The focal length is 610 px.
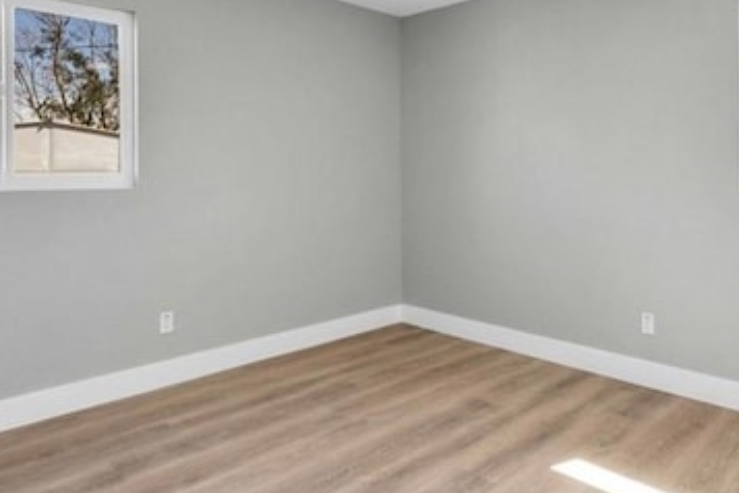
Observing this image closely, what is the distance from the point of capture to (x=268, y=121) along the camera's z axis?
4.25 metres

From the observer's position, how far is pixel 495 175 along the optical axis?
14.2 feet

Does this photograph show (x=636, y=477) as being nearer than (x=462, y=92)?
Yes

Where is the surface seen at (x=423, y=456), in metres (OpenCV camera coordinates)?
(0.26, 0.94, 2.87)

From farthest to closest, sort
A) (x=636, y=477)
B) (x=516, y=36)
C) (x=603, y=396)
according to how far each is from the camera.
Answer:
1. (x=516, y=36)
2. (x=603, y=396)
3. (x=636, y=477)

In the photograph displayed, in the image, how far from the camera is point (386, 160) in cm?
498

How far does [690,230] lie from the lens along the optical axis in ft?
10.5

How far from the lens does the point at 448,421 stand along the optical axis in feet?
10.6

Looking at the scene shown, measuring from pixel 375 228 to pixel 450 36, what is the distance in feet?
5.37

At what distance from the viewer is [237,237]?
420cm

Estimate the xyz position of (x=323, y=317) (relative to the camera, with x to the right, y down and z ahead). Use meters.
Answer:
(-0.30, 0.51, 4.70)

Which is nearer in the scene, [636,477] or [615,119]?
[636,477]

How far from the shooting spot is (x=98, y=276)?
367 cm

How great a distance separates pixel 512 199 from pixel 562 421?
1649 mm

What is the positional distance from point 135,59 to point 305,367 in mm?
2148

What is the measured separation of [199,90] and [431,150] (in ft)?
5.86

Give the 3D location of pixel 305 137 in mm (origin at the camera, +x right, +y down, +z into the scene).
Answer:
(-440, -797, 4455)

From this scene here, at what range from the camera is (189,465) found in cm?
296

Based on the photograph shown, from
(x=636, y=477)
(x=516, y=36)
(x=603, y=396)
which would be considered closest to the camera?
(x=636, y=477)

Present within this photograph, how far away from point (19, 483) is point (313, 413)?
126cm

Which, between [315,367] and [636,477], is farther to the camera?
[315,367]

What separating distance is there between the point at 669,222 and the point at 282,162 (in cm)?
260

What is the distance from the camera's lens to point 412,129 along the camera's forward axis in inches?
194
